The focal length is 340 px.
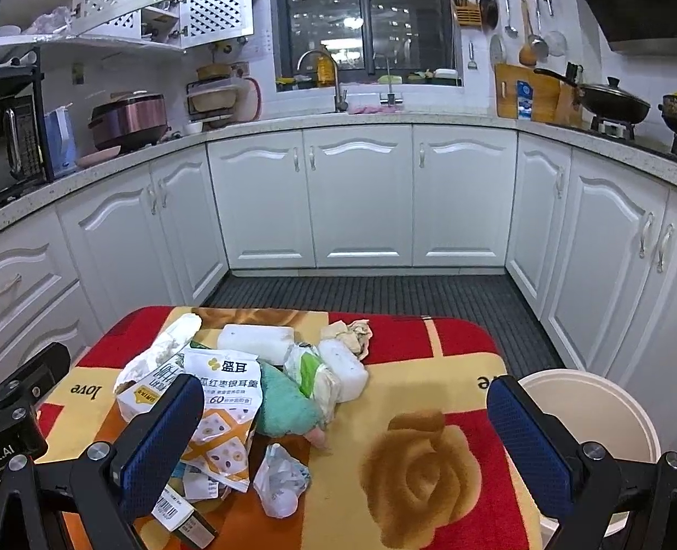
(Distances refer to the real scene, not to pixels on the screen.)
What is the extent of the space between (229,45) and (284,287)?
1496mm

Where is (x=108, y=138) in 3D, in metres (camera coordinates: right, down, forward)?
(-0.894, -0.539, 1.010)

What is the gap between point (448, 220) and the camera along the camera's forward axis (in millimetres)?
1447

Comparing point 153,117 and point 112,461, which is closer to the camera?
point 112,461

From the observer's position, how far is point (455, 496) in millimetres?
221

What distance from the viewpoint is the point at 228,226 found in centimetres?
157.7

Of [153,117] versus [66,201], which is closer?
[66,201]

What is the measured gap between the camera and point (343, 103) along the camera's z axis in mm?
1623

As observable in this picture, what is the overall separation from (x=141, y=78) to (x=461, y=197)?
5.701ft

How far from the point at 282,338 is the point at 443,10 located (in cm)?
213.5

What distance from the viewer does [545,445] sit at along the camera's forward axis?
0.065 meters

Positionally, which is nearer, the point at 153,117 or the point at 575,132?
the point at 575,132

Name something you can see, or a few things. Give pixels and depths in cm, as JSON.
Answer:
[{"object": "cream round bin", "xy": [595, 414], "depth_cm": 37.4}, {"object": "crumpled wrapper", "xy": [280, 480], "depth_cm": 22.9}, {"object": "snack bag", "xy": [228, 387], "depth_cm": 28.4}]

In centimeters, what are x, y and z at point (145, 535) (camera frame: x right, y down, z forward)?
(-16.4, 21.9, 18.5)

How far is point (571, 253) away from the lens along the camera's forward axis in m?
0.883

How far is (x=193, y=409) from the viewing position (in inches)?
3.74

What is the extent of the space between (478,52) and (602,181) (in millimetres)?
1308

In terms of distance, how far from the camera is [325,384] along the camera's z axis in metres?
0.302
